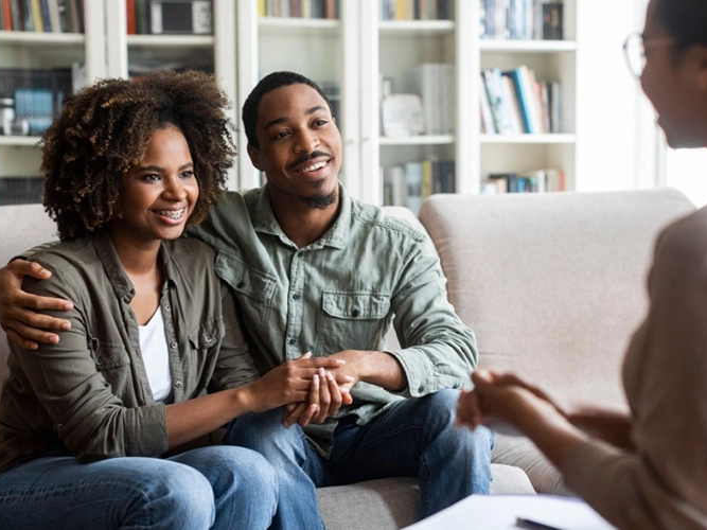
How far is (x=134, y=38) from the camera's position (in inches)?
136

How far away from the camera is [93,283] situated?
1585 millimetres

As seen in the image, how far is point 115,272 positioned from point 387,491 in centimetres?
58

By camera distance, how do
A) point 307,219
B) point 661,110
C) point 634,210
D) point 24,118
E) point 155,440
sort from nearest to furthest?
point 661,110 < point 155,440 < point 307,219 < point 634,210 < point 24,118

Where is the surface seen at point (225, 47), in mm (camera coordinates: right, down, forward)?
(-444, -755, 3478)

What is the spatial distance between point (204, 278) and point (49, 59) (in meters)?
2.02

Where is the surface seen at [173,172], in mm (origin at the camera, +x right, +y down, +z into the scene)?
(-302, -156, 1688)

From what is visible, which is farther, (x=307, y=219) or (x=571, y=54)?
(x=571, y=54)

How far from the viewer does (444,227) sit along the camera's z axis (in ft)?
7.24

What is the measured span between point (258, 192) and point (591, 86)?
6.98ft

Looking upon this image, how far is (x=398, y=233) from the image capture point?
193cm

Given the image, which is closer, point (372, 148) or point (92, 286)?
point (92, 286)

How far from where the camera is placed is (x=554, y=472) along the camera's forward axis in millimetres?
1830

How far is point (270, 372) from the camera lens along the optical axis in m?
1.60

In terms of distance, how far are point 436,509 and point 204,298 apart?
0.54m

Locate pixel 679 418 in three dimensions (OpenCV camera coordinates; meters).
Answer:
(0.23, 0.11, 0.70)

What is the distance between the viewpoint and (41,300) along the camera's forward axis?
59.1 inches

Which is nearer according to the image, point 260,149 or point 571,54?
point 260,149

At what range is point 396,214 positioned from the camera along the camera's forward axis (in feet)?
7.31

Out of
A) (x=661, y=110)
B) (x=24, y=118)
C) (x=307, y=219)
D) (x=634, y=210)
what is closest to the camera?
(x=661, y=110)

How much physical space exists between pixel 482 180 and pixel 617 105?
1.96ft

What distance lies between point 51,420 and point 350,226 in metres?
0.67

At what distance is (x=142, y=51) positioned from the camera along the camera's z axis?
3.48m
